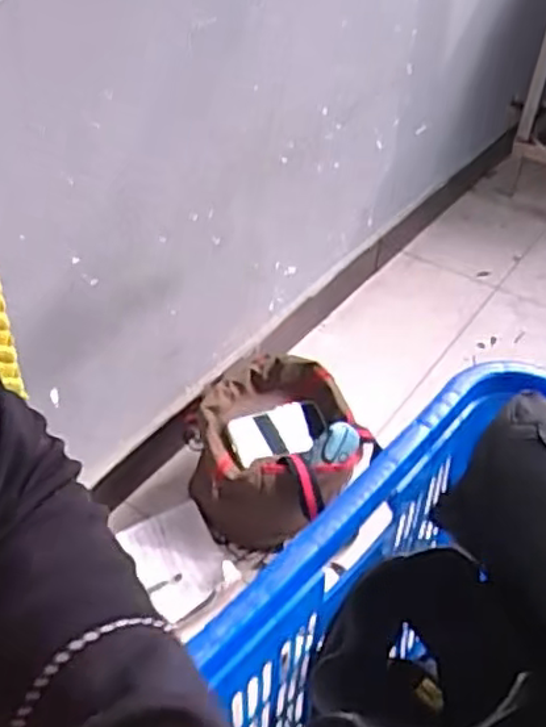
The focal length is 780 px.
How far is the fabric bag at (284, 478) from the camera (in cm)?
105.6
